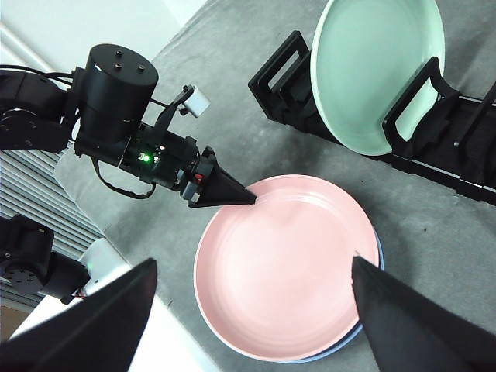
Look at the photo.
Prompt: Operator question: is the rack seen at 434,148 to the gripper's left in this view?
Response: no

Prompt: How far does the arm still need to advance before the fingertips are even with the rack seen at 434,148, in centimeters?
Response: 29.3 centimetres

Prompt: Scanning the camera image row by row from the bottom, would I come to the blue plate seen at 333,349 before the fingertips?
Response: yes

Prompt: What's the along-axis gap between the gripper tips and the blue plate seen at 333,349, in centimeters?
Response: 15.1 centimetres

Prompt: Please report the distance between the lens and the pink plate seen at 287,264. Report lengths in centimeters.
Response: 41.1 centimetres

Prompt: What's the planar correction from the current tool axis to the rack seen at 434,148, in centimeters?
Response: right by 21.0 centimetres, down by 3.7 centimetres

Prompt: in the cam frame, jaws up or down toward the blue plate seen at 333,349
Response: down

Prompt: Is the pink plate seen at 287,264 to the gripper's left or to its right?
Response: right

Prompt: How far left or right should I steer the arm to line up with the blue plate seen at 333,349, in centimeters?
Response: right by 7.5 centimetres

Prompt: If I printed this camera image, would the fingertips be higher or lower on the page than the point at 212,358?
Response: higher

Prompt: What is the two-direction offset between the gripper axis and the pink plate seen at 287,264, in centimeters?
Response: right by 3.8 centimetres, down by 16.4 centimetres

